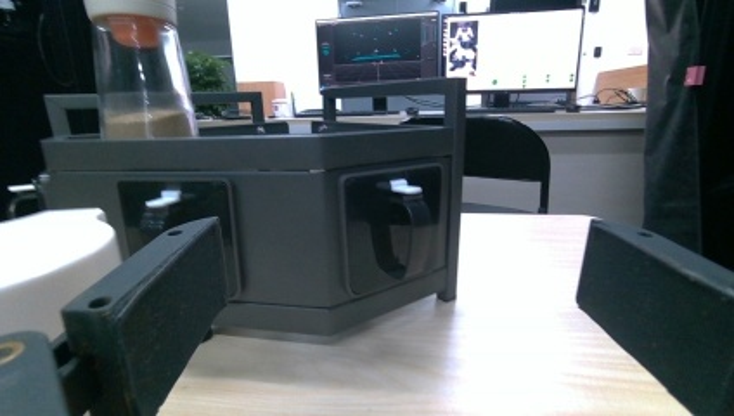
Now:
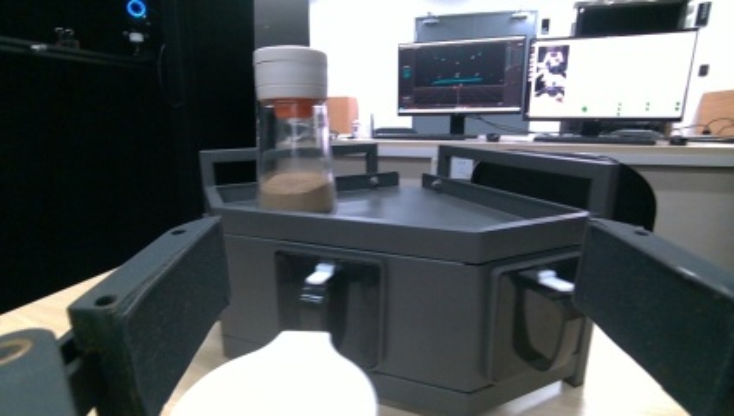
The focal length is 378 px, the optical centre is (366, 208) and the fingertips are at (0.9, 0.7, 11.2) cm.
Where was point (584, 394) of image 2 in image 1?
[456, 306]
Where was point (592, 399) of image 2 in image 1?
[465, 309]
